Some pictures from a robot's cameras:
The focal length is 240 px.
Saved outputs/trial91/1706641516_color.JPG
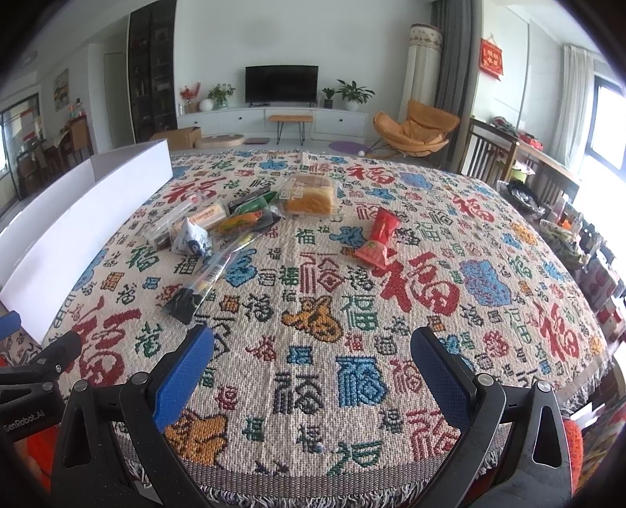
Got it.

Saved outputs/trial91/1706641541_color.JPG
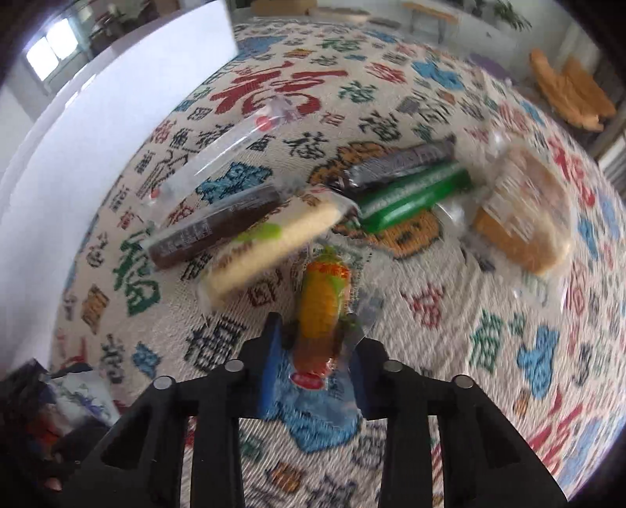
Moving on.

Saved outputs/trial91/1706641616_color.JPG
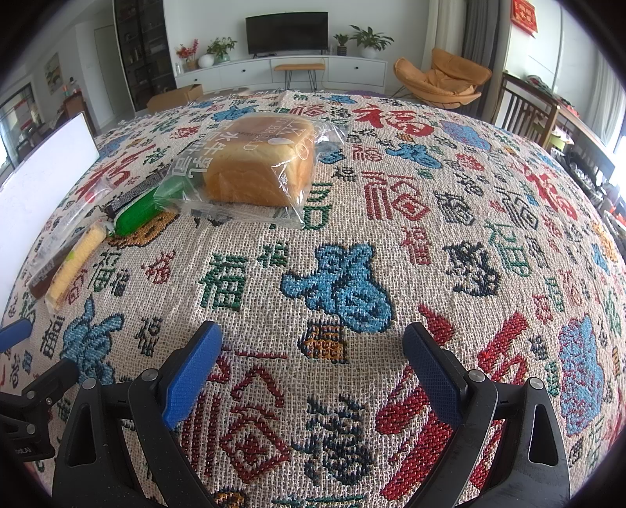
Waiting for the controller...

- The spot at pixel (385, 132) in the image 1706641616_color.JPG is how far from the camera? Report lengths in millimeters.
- 263 mm
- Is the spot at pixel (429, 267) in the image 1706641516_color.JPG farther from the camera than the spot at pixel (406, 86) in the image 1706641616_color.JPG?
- nope
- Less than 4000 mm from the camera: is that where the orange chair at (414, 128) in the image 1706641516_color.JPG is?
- yep
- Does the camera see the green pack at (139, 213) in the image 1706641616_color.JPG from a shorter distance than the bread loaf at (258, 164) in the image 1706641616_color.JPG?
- nope
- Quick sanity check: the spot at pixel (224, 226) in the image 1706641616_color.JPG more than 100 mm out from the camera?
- yep
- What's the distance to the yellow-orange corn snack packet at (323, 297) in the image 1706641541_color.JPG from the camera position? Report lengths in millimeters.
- 115 mm
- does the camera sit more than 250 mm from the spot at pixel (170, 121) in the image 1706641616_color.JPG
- yep
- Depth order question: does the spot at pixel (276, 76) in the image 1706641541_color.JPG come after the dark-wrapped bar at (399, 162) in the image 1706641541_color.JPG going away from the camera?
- yep
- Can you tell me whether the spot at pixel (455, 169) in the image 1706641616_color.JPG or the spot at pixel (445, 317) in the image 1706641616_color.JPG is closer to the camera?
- the spot at pixel (445, 317) in the image 1706641616_color.JPG
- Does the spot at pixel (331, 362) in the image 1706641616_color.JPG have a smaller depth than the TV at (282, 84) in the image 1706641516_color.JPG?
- yep
